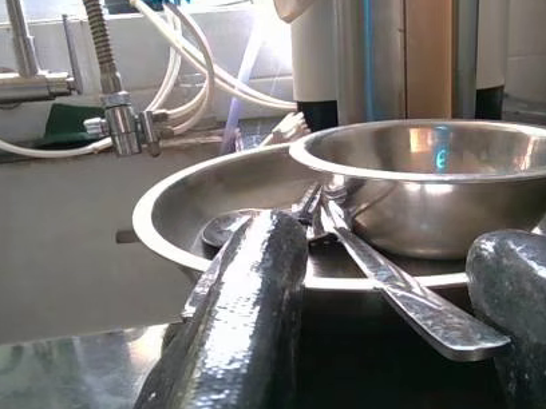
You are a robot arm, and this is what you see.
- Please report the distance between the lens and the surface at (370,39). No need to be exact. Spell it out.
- four hundred nine millimetres
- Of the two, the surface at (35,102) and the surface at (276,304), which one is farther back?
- the surface at (35,102)
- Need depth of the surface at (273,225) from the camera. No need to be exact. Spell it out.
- ninety-five millimetres
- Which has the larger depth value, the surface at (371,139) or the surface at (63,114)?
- the surface at (63,114)
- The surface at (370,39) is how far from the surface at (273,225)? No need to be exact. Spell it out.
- three hundred forty-eight millimetres
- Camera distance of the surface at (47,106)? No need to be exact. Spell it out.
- six hundred twenty-nine millimetres
